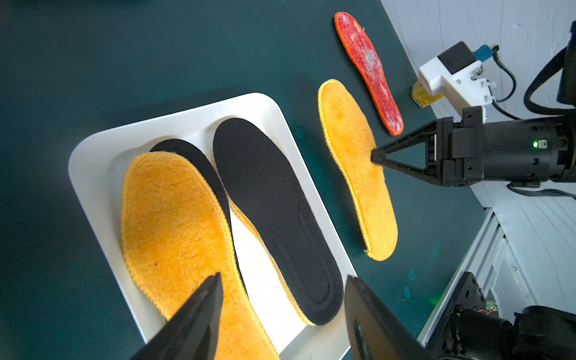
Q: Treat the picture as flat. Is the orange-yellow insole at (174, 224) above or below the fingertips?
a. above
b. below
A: a
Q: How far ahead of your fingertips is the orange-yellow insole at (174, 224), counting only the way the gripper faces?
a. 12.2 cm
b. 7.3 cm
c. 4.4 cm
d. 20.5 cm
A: b
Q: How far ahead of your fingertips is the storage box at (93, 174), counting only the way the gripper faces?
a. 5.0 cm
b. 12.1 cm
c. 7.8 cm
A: c
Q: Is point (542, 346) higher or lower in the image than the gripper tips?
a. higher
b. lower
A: b
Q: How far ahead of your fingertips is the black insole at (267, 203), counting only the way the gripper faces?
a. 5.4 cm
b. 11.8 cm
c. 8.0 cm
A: b
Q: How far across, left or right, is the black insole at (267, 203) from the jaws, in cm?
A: Left: 1.9 cm.
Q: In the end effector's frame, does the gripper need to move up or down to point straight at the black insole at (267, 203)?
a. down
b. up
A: a
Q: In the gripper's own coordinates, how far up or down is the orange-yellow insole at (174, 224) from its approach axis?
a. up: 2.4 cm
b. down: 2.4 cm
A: b
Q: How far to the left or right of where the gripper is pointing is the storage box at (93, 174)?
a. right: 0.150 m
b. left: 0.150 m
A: b
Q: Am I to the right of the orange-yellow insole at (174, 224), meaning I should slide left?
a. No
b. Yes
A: b
